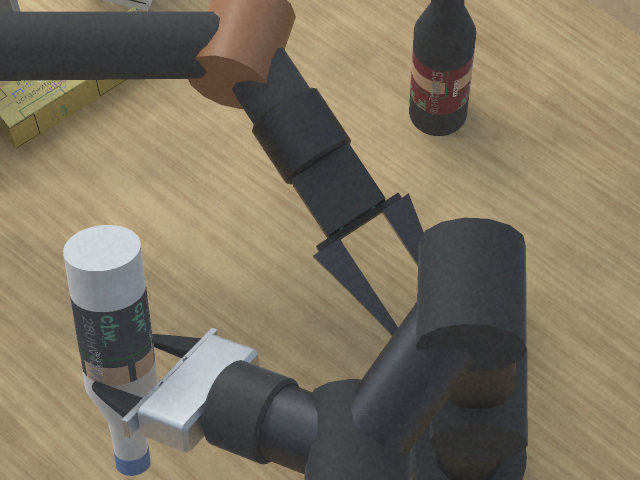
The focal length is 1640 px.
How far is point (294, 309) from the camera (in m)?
1.584
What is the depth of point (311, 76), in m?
1.716
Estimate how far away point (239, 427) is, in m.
1.249
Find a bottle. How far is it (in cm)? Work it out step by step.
Position in the image: (113, 327)
Edges: (80, 356), (153, 344)
Apparent span = √((153 - 80)² + (356 - 344)²) = 74 px
True span ≈ 5.9 cm
Depth = focal length · true span / apparent span = 1640 · 5.9 / 74 = 130.8 cm
